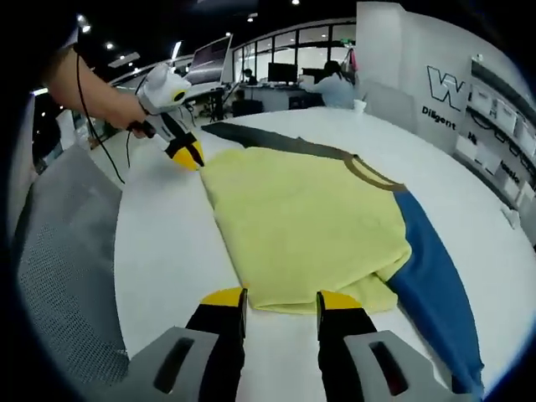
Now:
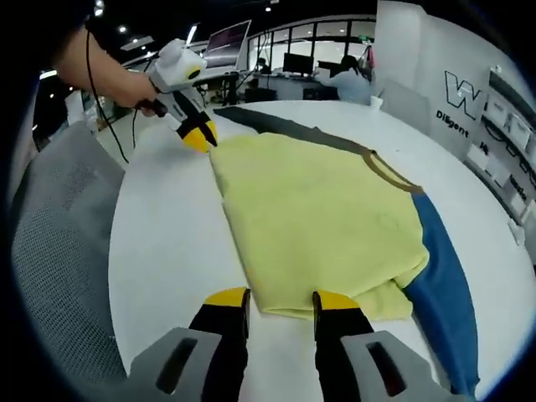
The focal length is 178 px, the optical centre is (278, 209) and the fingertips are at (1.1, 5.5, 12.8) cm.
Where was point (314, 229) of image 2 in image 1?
[298, 233]
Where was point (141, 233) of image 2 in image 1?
[142, 246]
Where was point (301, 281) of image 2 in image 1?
[287, 279]
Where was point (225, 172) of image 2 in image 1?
[215, 188]
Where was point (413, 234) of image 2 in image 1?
[395, 230]
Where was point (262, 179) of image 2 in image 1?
[249, 191]
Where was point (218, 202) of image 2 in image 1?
[209, 214]
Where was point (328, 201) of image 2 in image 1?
[311, 207]
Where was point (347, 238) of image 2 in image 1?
[329, 239]
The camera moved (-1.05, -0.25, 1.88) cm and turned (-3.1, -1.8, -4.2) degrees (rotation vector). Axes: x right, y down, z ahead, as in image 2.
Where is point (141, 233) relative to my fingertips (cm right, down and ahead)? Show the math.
Same point in image 1: (142, 246)
Lens distortion: too large to triangulate
Depth ≈ 15.6 cm
Right of the camera ≈ -15.4 cm
Down from the camera ≈ 2.7 cm
From the fingertips = (right, down, depth) − fingertips = (-15.4, 2.7, 15.6) − (1.1, 5.5, 12.8) = (-16.5, -2.8, 2.8) cm
Between the fingers? no
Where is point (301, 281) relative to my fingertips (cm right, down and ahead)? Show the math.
Same point in image 1: (287, 279)
Lens distortion: too large to triangulate
Depth ≈ 13.1 cm
Right of the camera ≈ 1.9 cm
Down from the camera ≈ 5.6 cm
From the fingertips = (right, down, depth) − fingertips = (1.9, 5.6, 13.1) − (1.1, 5.5, 12.8) = (0.8, 0.1, 0.3) cm
Between the fingers? yes
